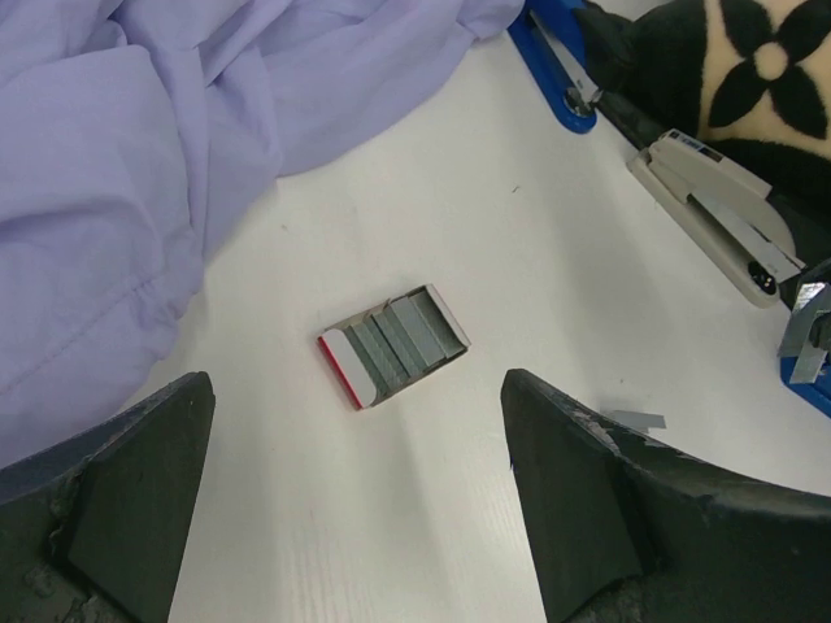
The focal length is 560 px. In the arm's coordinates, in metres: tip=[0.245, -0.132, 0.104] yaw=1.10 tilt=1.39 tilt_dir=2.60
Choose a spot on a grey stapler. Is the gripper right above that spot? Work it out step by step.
Grey stapler: at (713, 195)
Spot straight below the gripper: (271, 466)
Error right in the picture ≈ 0.304 m
Error up in the picture ≈ 0.213 m
Picture right, in the arm's axes = (cos(yaw), sin(yaw)) = (cos(1.10), sin(1.10)) = (0.454, 0.891)
Picture up, in the arm's axes = (-sin(yaw), cos(yaw)) = (-0.891, 0.454)
Move = error right × picture right + error up × picture up = 0.304 × (0.454, 0.891) + 0.213 × (-0.891, 0.454) = (-0.052, 0.368) m
Goal = tip + move = (0.245, -0.132) + (-0.052, 0.368) = (0.193, 0.236) m
Distance to move = √((-0.052)² + 0.368²) = 0.372 m
Lined up (within 0.02 m)? 0.372 ≥ 0.02, so no
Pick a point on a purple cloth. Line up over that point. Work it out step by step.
Purple cloth: at (51, 139)
Spot straight below the gripper: (271, 466)
Error right in the picture ≈ -0.092 m
Error up in the picture ≈ 0.070 m
Picture right, in the arm's axes = (cos(yaw), sin(yaw)) = (cos(1.10), sin(1.10)) = (0.454, 0.891)
Picture up, in the arm's axes = (-sin(yaw), cos(yaw)) = (-0.891, 0.454)
Move = error right × picture right + error up × picture up = -0.092 × (0.454, 0.891) + 0.070 × (-0.891, 0.454) = (-0.104, -0.050) m
Goal = tip + move = (0.245, -0.132) + (-0.104, -0.050) = (0.141, -0.182) m
Distance to move = √((-0.104)² + (-0.050)²) = 0.115 m
Lined up to begin with (within 0.02 m)? 0.115 ≥ 0.02, so no
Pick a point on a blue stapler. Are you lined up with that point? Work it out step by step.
Blue stapler: at (568, 35)
Spot straight below the gripper: (271, 466)
Error right in the picture ≈ 0.186 m
Error up in the picture ≈ 0.317 m
Picture right, in the arm's axes = (cos(yaw), sin(yaw)) = (cos(1.10), sin(1.10)) = (0.454, 0.891)
Picture up, in the arm's axes = (-sin(yaw), cos(yaw)) = (-0.891, 0.454)
Move = error right × picture right + error up × picture up = 0.186 × (0.454, 0.891) + 0.317 × (-0.891, 0.454) = (-0.198, 0.310) m
Goal = tip + move = (0.245, -0.132) + (-0.198, 0.310) = (0.047, 0.178) m
Distance to move = √((-0.198)² + 0.310²) = 0.368 m
Lined up (within 0.02 m)? 0.368 ≥ 0.02, so no
